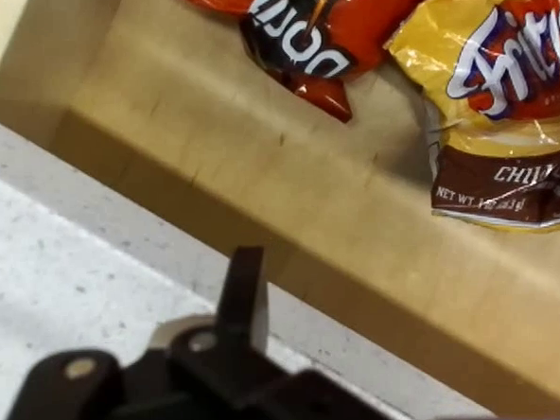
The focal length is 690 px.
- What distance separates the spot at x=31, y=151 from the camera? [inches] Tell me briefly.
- Approximately 9.2 inches.
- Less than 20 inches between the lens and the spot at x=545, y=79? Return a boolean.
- True
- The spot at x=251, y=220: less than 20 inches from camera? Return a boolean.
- True
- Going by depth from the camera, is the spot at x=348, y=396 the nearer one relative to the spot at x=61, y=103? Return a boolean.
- True
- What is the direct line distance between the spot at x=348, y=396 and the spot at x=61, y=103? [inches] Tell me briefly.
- Around 11.6 inches.
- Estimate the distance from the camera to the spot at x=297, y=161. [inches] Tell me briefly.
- Somewhere near 14.0 inches.
